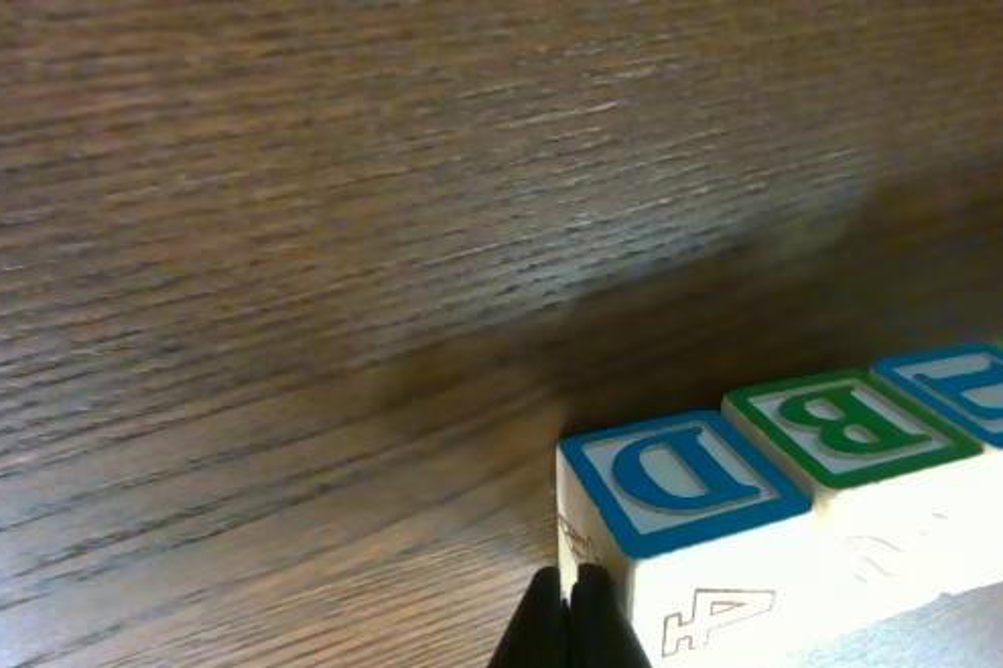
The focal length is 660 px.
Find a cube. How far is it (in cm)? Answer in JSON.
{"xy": [861, 445], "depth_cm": 10.2}
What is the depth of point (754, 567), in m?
0.091
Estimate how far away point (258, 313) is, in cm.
8.2
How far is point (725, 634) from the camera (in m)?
0.095
